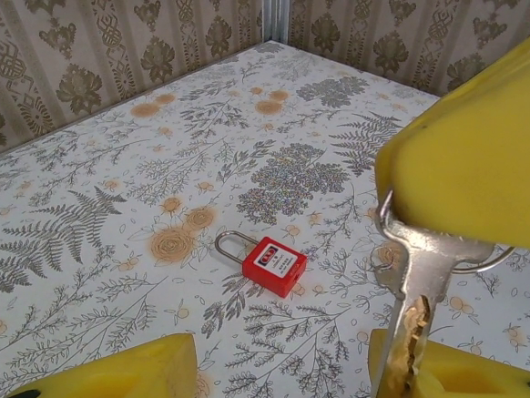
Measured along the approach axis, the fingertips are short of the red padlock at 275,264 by 19.1 centimeters.
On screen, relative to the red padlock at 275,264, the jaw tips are lower.
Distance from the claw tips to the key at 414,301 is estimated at 4.1 centimeters.
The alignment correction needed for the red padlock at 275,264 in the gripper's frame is 0.1 centimeters left and 9.8 centimeters down.
